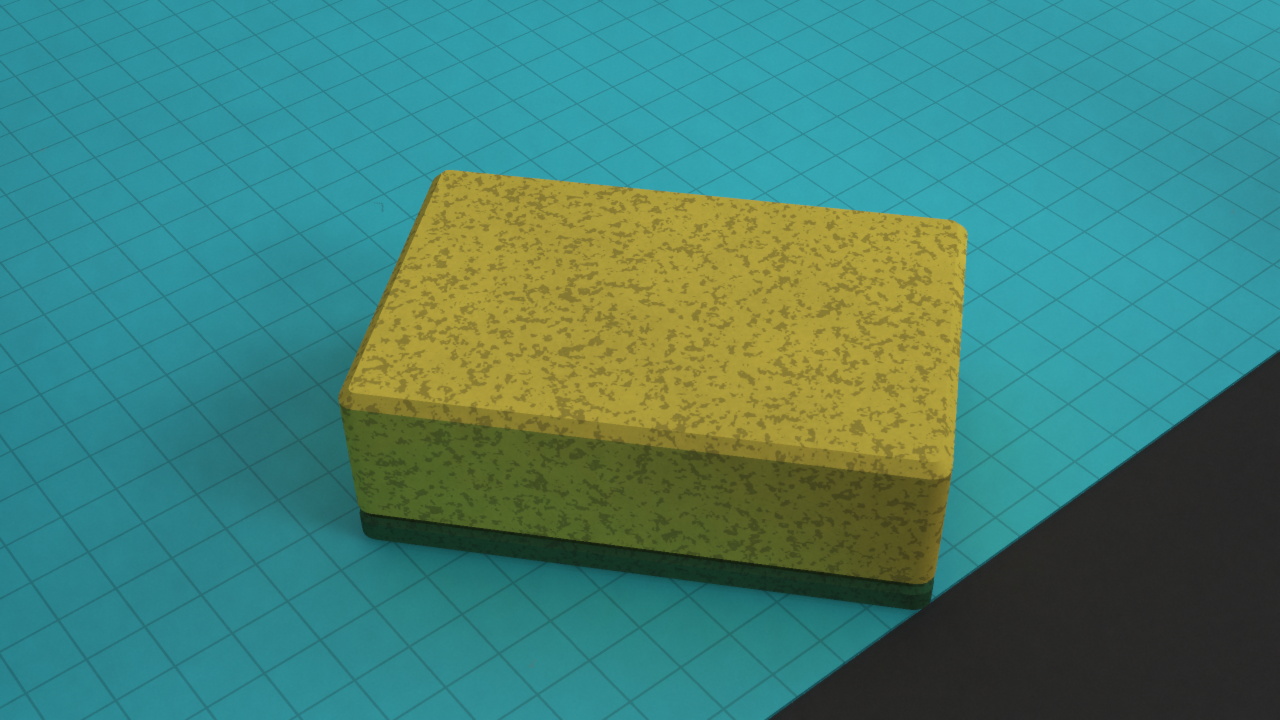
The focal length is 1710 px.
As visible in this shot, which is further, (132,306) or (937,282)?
(132,306)

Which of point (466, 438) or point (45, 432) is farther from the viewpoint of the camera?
point (45, 432)

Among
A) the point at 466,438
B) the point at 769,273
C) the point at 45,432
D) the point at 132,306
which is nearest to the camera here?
the point at 466,438

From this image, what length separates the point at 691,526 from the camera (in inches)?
11.49

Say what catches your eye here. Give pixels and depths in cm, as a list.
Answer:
- sponge (665, 387): 28.7 cm

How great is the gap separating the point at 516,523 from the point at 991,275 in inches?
4.90

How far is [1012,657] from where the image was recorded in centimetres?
29.1

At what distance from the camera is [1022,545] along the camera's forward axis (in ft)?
1.01

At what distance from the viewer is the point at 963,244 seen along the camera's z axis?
0.32m

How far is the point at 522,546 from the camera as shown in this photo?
0.996 feet

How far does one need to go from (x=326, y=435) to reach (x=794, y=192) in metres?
0.12

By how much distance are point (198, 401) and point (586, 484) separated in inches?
3.66

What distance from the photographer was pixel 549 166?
15.47 inches

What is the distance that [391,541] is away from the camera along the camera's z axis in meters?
0.31

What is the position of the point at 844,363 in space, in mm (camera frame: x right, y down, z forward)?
(35, 1, 291)

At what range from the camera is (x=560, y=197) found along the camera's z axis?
325 millimetres

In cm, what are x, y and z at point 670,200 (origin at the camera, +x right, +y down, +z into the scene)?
(0.6, -3.0, 32.4)
